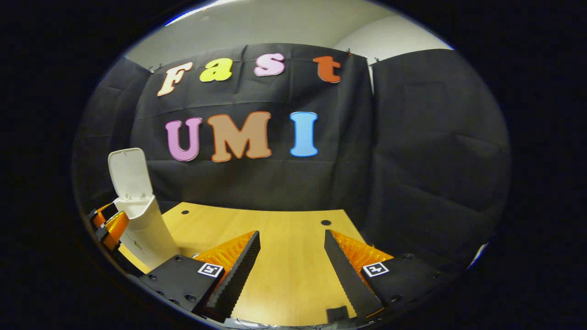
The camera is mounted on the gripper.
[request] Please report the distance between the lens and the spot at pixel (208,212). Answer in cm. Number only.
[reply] 81.3
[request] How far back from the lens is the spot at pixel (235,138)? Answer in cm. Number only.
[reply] 82.4
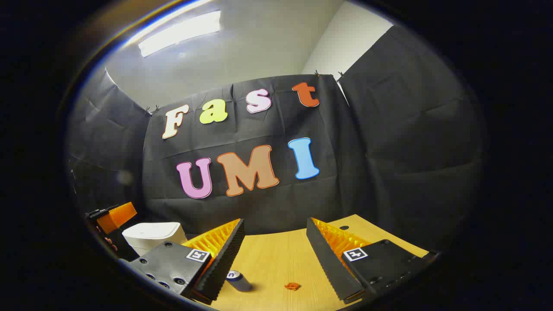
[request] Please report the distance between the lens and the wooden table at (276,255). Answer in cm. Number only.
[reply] 53.8
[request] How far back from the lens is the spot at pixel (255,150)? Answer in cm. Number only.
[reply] 93.4
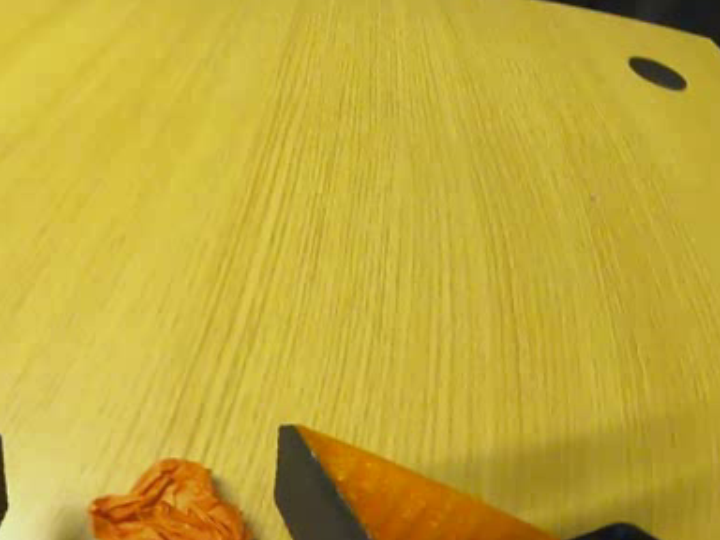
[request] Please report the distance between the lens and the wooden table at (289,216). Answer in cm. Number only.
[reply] 27.4
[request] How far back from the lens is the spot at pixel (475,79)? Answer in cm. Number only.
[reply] 41.1
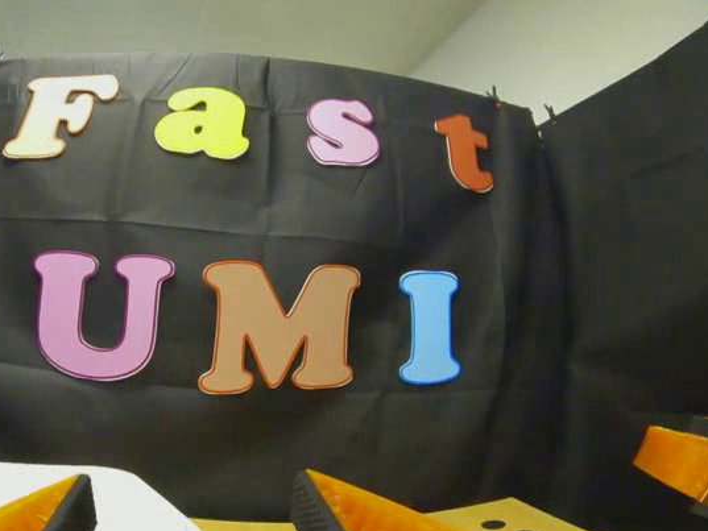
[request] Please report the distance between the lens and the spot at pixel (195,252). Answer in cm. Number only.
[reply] 80.1
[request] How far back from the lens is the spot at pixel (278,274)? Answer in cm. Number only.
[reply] 84.5
